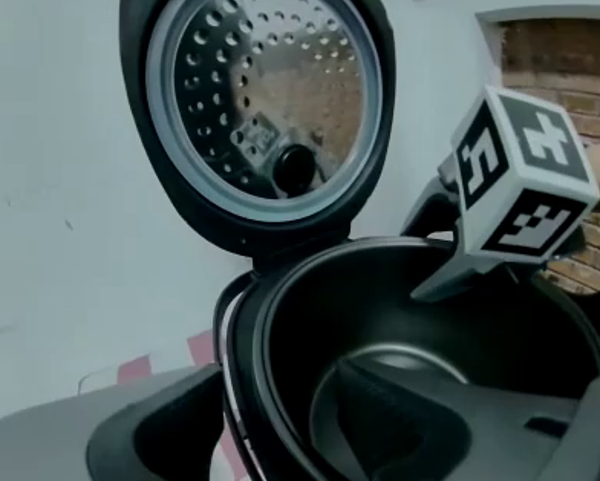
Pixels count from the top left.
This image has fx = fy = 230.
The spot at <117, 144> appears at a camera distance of two hundred forty-two millimetres.
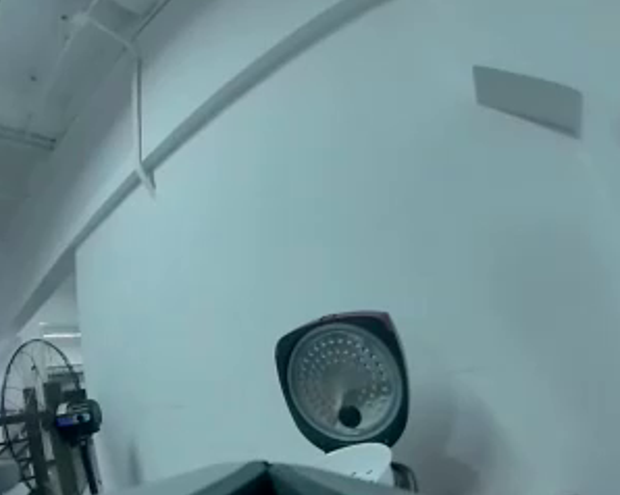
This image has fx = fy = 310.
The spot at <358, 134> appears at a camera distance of eight hundred fifty-six millimetres.
